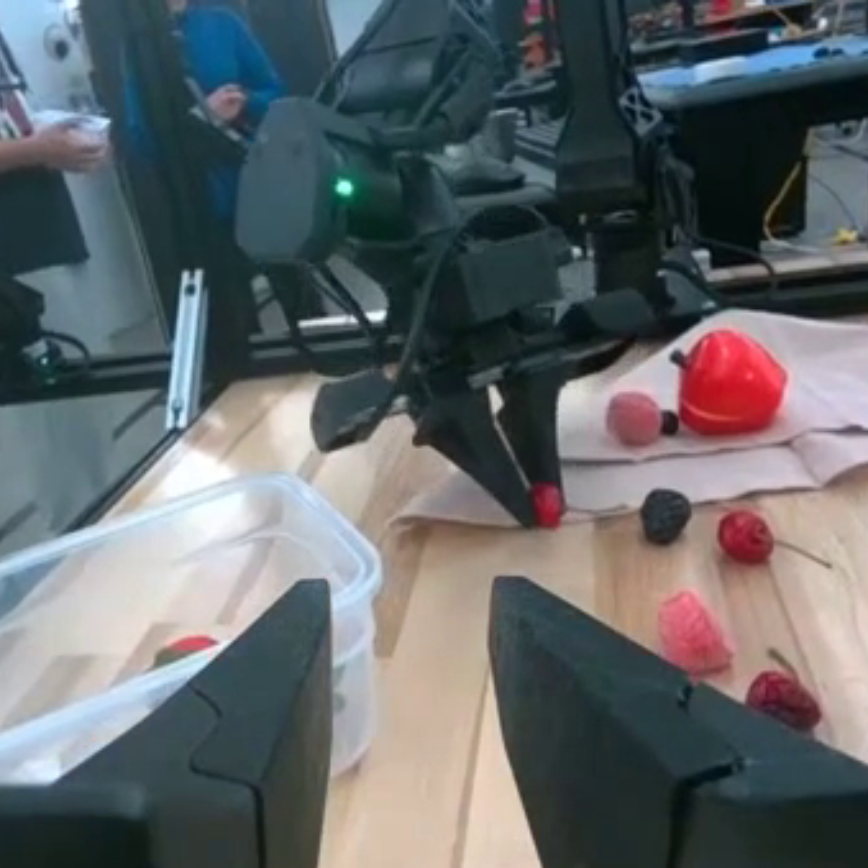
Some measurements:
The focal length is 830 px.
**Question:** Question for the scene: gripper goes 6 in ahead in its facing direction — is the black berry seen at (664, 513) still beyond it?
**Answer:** Yes

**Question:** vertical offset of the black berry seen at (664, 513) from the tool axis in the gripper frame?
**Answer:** Down: 4.4 in

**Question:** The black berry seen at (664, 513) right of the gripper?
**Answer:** Yes

